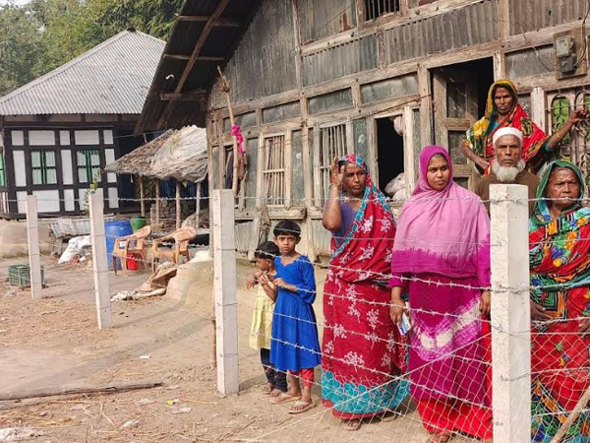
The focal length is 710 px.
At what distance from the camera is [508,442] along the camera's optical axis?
300 centimetres

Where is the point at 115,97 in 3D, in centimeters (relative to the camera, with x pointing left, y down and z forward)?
(513, -353, 2044)

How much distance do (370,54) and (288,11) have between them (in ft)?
6.56

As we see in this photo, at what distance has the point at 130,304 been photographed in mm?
10199

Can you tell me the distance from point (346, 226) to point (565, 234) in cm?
140

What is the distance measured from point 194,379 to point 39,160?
51.7 ft

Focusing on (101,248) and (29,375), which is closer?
(29,375)

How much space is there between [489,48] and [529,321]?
4.54 meters

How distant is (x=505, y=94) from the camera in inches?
228

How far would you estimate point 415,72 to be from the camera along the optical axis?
26.2 ft

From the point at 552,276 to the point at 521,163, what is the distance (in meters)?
1.28

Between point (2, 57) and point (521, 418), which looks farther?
point (2, 57)

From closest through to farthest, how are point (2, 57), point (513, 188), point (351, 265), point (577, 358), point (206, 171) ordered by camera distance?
point (513, 188) → point (577, 358) → point (351, 265) → point (206, 171) → point (2, 57)

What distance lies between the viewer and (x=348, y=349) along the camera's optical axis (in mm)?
4606

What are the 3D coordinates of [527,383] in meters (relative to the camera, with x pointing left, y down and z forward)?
(-1.00, 0.70, 3.04)

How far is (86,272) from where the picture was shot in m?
14.5

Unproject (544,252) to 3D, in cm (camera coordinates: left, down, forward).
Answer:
(-133, 17, 376)

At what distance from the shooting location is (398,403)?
465 centimetres

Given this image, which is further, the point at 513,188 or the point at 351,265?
the point at 351,265

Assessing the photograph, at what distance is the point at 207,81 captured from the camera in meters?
12.0

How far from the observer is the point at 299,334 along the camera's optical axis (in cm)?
509

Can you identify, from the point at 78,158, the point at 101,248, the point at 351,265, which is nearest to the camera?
the point at 351,265

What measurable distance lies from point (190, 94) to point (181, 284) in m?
3.51
